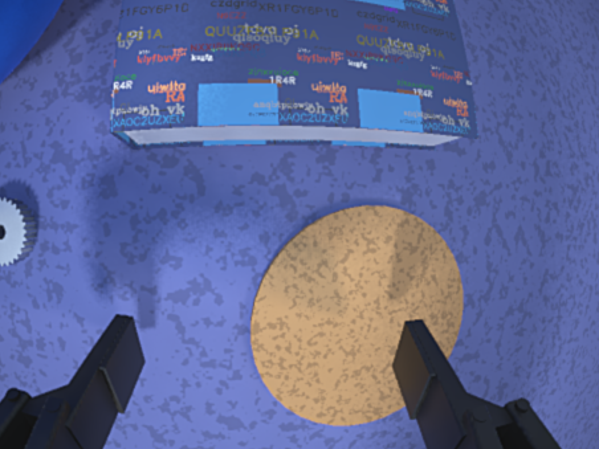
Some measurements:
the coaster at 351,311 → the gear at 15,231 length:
14 cm
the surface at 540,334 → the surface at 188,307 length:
21 cm
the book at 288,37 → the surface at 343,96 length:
3 cm
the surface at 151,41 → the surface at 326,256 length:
10 cm
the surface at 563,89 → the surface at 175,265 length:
27 cm
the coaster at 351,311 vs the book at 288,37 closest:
the book
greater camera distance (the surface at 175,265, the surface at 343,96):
the surface at 175,265
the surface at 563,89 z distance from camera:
18 cm
